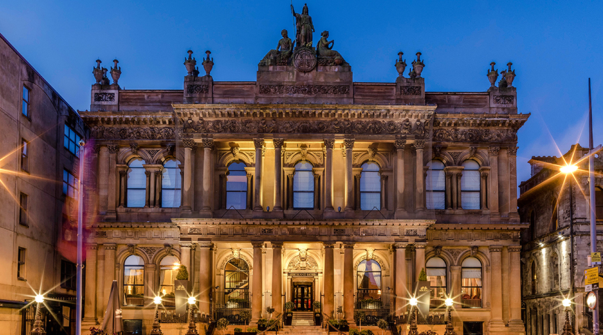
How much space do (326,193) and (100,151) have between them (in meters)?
14.9

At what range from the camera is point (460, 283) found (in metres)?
43.6

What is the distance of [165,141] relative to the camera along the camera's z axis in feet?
145

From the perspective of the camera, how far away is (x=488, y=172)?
1737 inches

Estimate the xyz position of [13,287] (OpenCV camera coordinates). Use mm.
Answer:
(-15716, 6553, 37469)

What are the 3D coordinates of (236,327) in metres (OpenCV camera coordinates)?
(-3.61, 8.92, 38.41)

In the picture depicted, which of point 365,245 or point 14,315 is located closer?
point 14,315

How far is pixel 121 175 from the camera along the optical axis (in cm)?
4450

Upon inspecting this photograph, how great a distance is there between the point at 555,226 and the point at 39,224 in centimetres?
3406

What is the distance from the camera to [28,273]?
39.9 m

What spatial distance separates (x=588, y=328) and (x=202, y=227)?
77.1 ft

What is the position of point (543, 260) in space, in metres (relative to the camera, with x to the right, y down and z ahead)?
(17.51, 6.76, 49.72)

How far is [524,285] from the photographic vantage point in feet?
177

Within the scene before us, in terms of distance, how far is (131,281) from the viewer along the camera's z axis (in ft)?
144

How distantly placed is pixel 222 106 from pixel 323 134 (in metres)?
6.35

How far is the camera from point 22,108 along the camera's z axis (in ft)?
129

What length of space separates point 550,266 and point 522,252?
7.01 meters

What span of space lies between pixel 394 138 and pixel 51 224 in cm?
2238

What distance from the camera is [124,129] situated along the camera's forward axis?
4425 cm
